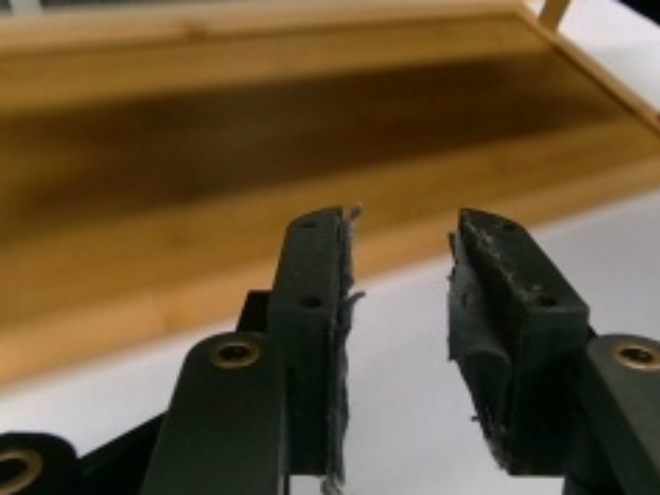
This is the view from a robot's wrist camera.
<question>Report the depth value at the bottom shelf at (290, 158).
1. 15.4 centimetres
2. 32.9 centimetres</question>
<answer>2</answer>
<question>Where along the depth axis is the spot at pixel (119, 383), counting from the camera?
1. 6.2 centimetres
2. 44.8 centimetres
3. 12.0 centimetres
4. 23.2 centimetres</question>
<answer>4</answer>
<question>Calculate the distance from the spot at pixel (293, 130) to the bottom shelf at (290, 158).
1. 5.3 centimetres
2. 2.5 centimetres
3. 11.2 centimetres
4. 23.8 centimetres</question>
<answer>2</answer>
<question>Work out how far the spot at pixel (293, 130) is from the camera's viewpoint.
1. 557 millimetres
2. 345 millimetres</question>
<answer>2</answer>
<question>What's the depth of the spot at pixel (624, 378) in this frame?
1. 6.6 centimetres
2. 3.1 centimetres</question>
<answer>1</answer>
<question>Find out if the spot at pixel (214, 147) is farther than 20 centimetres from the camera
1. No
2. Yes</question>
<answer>2</answer>
